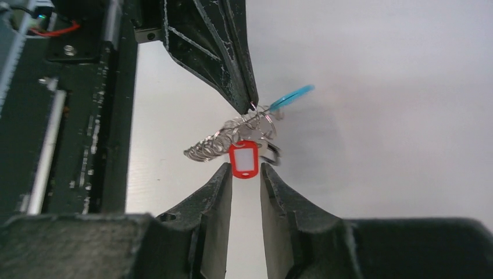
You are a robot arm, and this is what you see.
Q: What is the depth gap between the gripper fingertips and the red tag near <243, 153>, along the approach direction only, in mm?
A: 25 millimeters forward.
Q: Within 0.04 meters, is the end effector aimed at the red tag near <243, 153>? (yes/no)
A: Yes.
